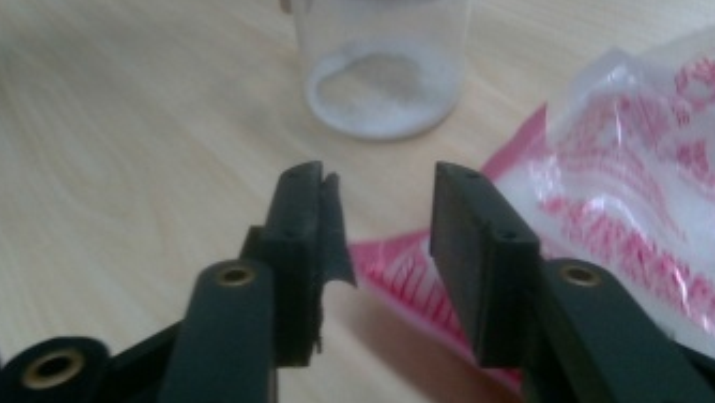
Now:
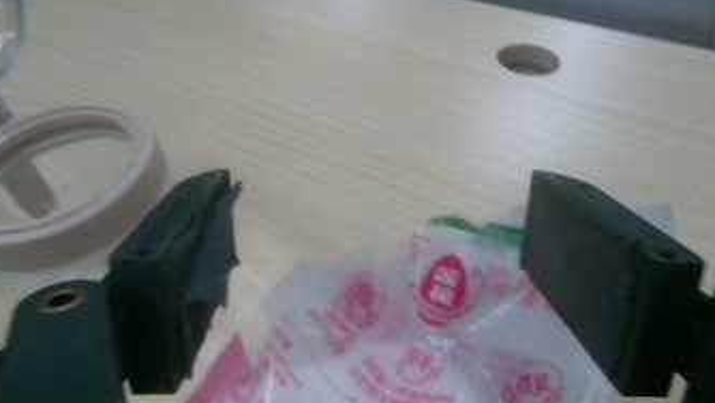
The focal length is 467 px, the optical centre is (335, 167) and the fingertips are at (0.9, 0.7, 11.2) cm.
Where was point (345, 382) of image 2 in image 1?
[676, 157]
